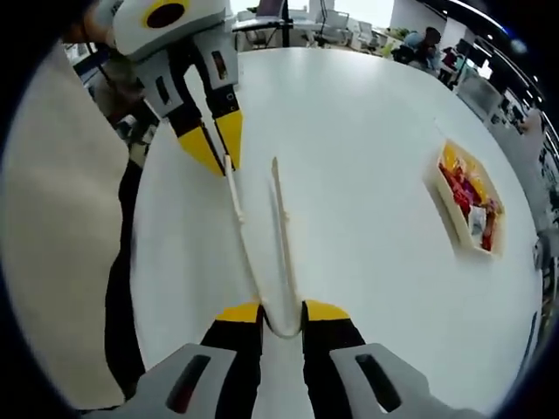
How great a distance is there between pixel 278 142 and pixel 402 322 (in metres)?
0.251

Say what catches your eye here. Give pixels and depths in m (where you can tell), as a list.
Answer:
- container (467, 202)
- white table (358, 113): 0.257 m

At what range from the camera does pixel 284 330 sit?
0.130 metres

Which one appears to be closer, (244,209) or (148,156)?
(244,209)

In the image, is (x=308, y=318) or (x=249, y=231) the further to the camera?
(x=249, y=231)

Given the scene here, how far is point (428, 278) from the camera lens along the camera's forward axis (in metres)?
0.147

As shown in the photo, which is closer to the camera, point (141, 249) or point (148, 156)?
point (141, 249)

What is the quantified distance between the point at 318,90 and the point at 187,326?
408mm

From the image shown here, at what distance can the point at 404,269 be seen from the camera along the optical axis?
0.153m

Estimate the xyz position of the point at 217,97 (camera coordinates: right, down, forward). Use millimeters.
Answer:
(-49, -88, 111)

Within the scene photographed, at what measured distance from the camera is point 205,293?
0.148 meters

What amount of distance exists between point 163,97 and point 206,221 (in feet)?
0.415

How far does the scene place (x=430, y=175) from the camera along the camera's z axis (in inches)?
8.08

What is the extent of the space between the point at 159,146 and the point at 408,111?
0.482m

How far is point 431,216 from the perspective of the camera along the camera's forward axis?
0.584 feet

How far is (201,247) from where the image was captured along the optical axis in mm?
167

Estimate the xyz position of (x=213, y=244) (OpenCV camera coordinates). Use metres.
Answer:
(-0.067, 0.028, 0.168)

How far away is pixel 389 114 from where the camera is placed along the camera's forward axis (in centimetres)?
26.4
